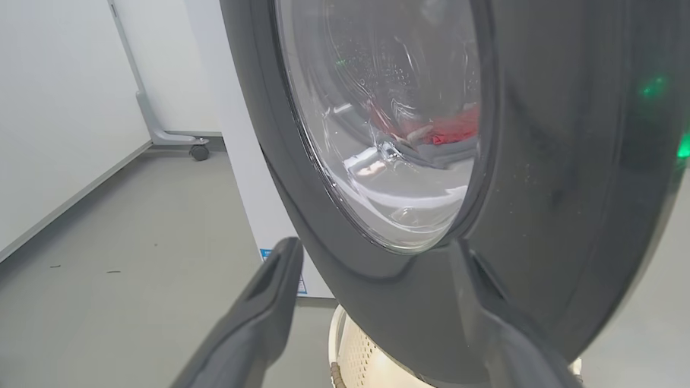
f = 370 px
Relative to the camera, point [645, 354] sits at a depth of 511 mm.
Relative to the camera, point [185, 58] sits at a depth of 1193 mm.
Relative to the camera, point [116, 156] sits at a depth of 1199 mm.
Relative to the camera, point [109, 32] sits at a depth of 1148 mm.
